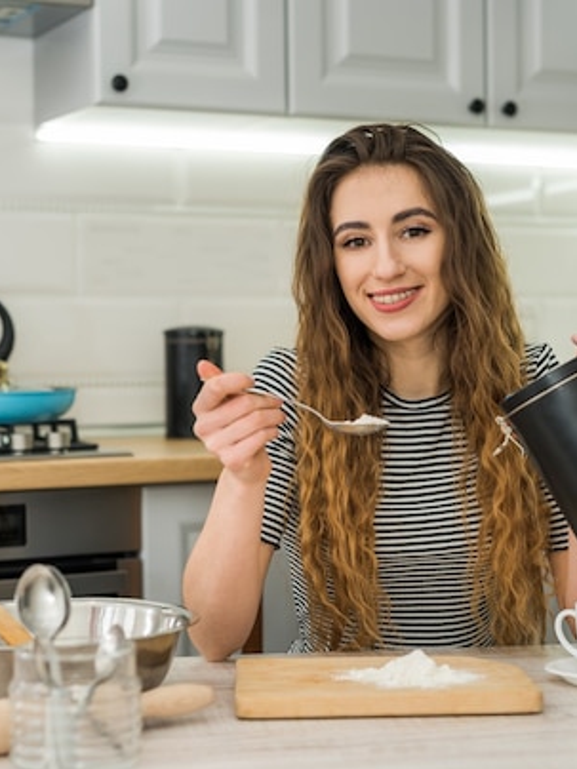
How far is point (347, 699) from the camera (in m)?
1.345
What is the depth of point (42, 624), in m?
1.174
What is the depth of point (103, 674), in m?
1.141
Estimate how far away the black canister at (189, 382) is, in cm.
319.1
